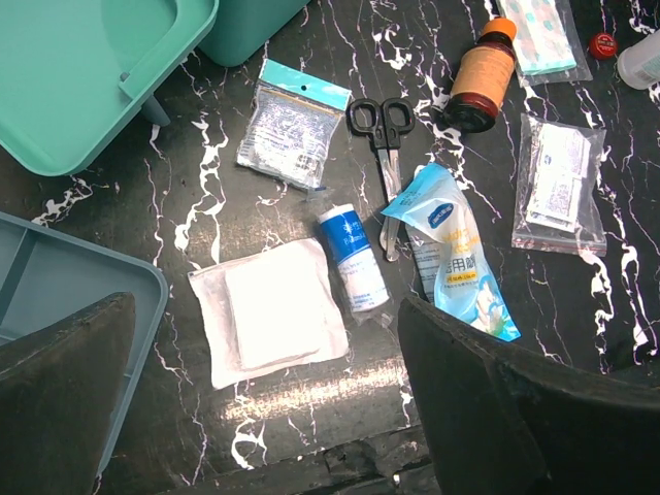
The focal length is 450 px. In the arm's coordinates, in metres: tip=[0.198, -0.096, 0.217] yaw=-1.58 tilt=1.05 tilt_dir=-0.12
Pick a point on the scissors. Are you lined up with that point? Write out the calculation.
Scissors: pixel (384, 135)
Where the gripper would land if it went straight down: (220, 316)
Error right in the image ≈ 0.140 m
Error up in the image ≈ 0.158 m
Image right, in the arm's axes = (cos(yaw), sin(yaw)) = (cos(-1.58), sin(-1.58)) = (-0.009, -1.000)
Image up, in the arm's axes = (-sin(yaw), cos(yaw)) = (1.000, -0.009)
Move = error right × image right + error up × image up = 0.140 × (-0.009, -1.000) + 0.158 × (1.000, -0.009) = (0.157, -0.141) m
Goal = tip + move = (0.198, -0.096) + (0.157, -0.141) = (0.355, -0.237) m
Distance to move = √(0.157² + (-0.141)²) = 0.211 m
Lined up (within 0.02 m)? 0.211 ≥ 0.02, so no
